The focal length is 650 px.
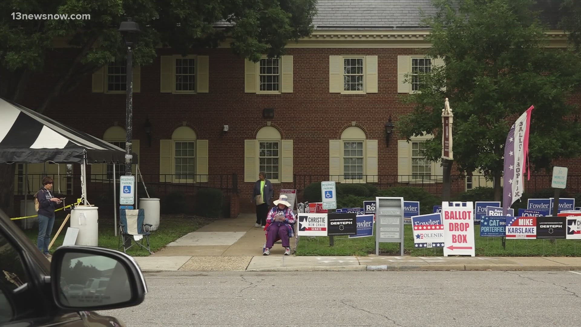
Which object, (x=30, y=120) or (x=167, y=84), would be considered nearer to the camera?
(x=30, y=120)

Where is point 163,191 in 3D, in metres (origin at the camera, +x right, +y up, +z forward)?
(-5.44, -1.21, 27.98)

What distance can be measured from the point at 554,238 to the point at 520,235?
0.79m

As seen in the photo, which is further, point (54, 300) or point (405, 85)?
point (405, 85)

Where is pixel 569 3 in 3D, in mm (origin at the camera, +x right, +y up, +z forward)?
(10850, 6228, 25422)

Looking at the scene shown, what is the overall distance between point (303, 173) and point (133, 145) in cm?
765

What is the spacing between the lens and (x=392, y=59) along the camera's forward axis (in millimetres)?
28859

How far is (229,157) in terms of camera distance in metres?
29.0

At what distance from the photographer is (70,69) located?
66.9 ft

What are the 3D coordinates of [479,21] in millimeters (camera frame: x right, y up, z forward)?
(6004, 4521, 20812)

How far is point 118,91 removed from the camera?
29.0 m

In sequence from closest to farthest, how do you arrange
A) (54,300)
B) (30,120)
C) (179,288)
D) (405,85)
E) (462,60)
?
(54,300) → (179,288) → (30,120) → (462,60) → (405,85)

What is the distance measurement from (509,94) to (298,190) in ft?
34.8

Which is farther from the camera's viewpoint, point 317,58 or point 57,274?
point 317,58

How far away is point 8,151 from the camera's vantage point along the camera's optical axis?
1641 cm

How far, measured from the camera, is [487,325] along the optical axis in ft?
24.1

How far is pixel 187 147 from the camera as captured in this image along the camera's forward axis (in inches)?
1148

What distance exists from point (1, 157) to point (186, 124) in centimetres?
1298

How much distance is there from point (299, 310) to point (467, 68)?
47.6 feet

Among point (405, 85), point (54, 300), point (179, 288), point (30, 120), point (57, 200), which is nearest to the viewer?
point (54, 300)

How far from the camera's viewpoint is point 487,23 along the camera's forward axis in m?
20.5

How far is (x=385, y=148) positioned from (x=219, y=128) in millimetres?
7351

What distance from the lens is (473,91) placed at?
71.2 ft
